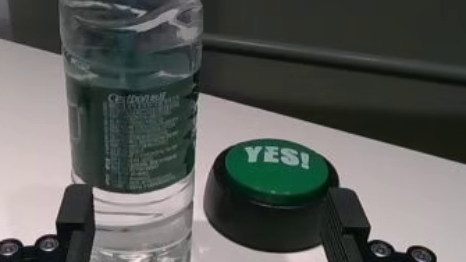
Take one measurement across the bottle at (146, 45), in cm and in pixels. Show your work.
True size ≈ 5.5 cm
Edges: (63, 45), (199, 45)
Size in the image = 199 − 63 = 136 px
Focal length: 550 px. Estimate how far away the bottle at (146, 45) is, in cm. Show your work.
Distance = focal length × true size / size in the image = 550 × 5.5 / 136 = 22.2 cm
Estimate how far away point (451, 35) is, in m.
0.83
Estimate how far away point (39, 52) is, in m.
0.58
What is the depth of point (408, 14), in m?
0.84
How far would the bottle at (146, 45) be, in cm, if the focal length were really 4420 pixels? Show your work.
Distance = focal length × true size / size in the image = 4420 × 5.5 / 136 = 178.8 cm
